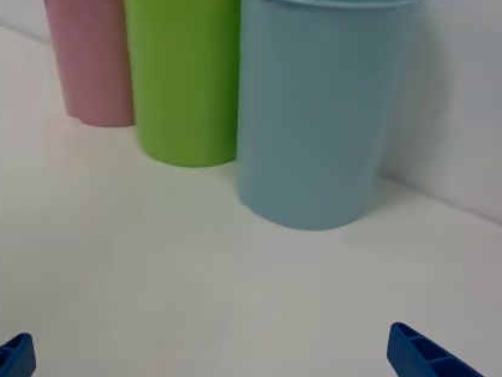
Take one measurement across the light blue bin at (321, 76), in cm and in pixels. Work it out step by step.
Physical span: about 13.8 cm
Edge pixels: (240, 95), (394, 97)
Span in pixels = sqrt((394 - 240)^2 + (97 - 95)^2) = 154 px
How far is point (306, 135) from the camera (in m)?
0.42
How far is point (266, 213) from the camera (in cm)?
49.1
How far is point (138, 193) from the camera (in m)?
0.53
